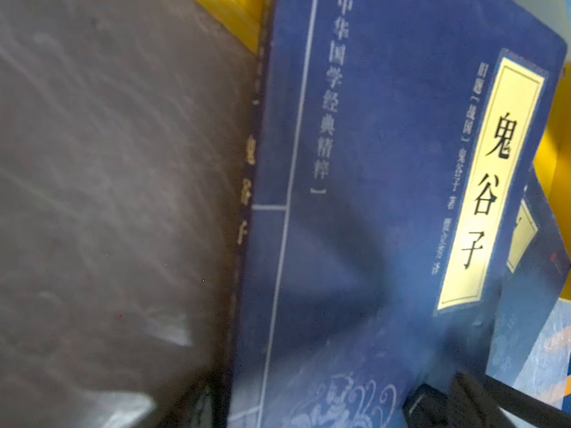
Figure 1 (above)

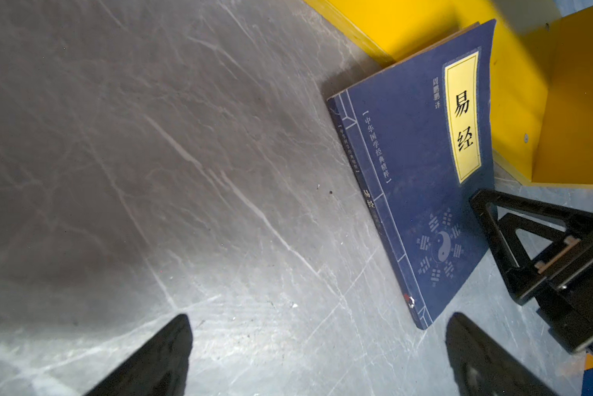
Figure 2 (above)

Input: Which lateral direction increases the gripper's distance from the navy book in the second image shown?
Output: Left
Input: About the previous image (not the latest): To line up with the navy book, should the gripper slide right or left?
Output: Right
